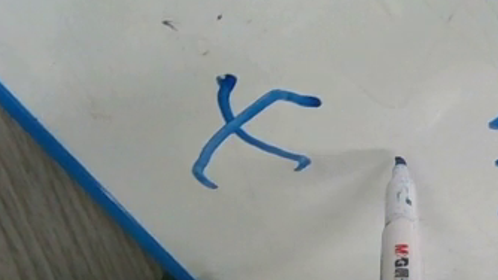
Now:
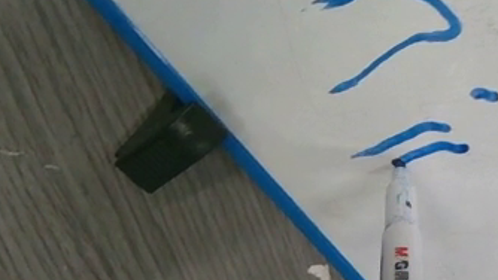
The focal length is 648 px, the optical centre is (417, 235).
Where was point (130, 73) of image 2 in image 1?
[135, 259]
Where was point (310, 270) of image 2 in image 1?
out of view
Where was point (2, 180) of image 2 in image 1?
out of view
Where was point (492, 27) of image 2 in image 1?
[423, 221]
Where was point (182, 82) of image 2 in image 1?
[180, 268]
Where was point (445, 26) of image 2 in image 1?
hidden
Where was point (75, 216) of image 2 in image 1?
out of view
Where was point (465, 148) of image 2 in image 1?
out of view
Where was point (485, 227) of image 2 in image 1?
out of view
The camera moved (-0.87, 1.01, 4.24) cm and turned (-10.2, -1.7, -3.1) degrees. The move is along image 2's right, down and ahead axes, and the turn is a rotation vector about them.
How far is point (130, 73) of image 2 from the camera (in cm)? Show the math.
Same point in image 1: (135, 259)
Lens distortion: small
Corrected for the turn = (135, 259) rotated by (10.2, 1.7, 3.1) degrees = (157, 129)
Disparity in y = 129 - 73 = 56 px
Pixels from centre = 129 - 235 = -106 px
Depth = (focal length * move down - pixels from centre * move ahead) / disparity = (648 * 1.01 - (-106) * 4.24) / 56 = (654.48 - (-449.44)) / 56 = 1103.92 / 56 = 19.7 cm
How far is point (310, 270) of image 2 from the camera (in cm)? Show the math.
Same point in image 1: out of view, so can't triangulate
Depth ~ 23.6 cm
